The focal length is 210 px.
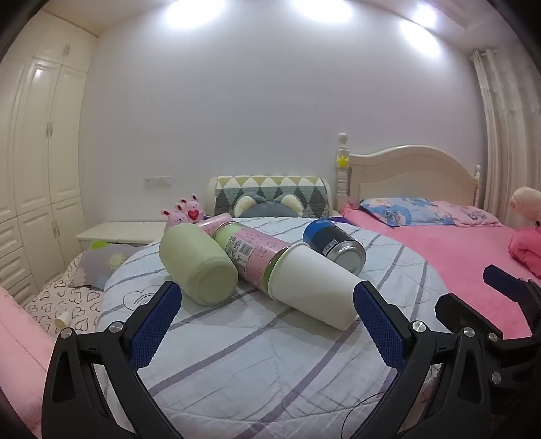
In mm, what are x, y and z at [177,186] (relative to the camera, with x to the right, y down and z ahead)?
(-630, -257, 1362)

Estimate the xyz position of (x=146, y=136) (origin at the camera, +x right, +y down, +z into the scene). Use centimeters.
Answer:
(-88.3, -63.8, 125.9)

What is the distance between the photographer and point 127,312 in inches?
7.20

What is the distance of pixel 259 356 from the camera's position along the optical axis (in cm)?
15.0

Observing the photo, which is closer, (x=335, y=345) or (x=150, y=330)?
(x=150, y=330)

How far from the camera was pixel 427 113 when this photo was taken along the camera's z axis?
1166 mm

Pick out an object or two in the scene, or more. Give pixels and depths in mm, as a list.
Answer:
- striped quilt (271, 355): 151 mm
- nightstand (118, 231): 1221 mm
- pink-labelled bottle (250, 253): 242 mm
- blue metal can (335, 247): 253 mm
- pale green cup (199, 267): 201 mm
- white paper cup (314, 287): 181 mm

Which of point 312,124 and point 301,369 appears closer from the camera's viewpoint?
point 301,369

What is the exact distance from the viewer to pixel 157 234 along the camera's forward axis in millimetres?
1188

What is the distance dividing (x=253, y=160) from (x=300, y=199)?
41.5 centimetres

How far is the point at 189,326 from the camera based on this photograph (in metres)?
0.179

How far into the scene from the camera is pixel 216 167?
132.6 centimetres

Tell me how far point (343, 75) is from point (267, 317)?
156.7 centimetres

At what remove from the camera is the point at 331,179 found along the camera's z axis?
1.333 meters

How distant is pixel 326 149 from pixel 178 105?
1.070 m

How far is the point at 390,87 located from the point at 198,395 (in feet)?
6.021

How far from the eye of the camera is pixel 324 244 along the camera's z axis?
27.4cm

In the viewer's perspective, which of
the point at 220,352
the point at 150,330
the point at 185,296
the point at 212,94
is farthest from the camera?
the point at 212,94
